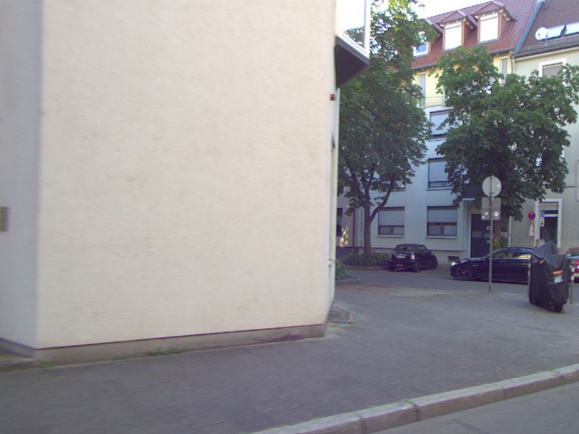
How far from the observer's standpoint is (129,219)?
5.66 m

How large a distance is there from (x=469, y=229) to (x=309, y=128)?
24.4m

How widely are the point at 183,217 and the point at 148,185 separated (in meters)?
0.53

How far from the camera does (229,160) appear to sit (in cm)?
617

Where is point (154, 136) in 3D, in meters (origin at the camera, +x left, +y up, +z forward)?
(1.52, 0.88, 5.77)

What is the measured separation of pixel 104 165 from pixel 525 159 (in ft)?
65.5

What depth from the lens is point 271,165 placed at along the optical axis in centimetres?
641

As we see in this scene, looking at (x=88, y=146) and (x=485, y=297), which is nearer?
(x=88, y=146)

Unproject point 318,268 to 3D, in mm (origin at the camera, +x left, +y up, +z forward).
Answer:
(-415, -707, 6714)

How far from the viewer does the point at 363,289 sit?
13453 millimetres

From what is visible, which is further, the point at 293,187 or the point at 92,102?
the point at 293,187

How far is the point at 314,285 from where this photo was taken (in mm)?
6658

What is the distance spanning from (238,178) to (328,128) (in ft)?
8.55

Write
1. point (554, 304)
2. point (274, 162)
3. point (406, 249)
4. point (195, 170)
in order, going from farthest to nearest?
point (406, 249)
point (554, 304)
point (274, 162)
point (195, 170)

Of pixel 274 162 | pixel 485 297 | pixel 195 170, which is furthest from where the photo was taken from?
pixel 485 297

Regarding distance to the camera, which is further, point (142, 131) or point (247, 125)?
point (247, 125)

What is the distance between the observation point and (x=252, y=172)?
248 inches

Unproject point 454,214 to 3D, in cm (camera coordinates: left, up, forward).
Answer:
(-1027, 14, 2833)

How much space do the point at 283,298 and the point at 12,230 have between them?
3109mm

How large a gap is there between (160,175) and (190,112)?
0.82 metres

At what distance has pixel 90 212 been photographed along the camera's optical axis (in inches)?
217

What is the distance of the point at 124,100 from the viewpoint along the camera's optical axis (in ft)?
18.5

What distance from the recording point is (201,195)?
6.04 metres
